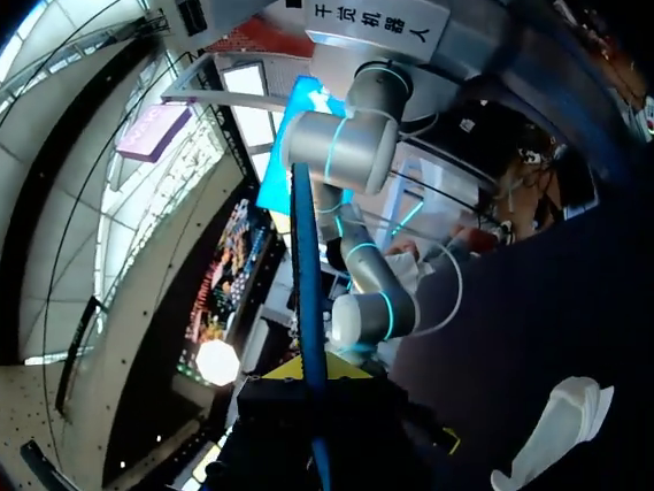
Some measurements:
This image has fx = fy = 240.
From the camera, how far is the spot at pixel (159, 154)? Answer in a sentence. The image puts the spot at pixel (159, 154) at a depth of 162 centimeters.
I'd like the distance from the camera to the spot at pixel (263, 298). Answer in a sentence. From where the picture was taken, the spot at pixel (263, 298) is about 642 centimeters away.
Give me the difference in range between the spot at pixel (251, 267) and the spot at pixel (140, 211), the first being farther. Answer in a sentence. Taking the spot at pixel (140, 211) as the reference, the spot at pixel (251, 267) is farther away by 218 centimeters.
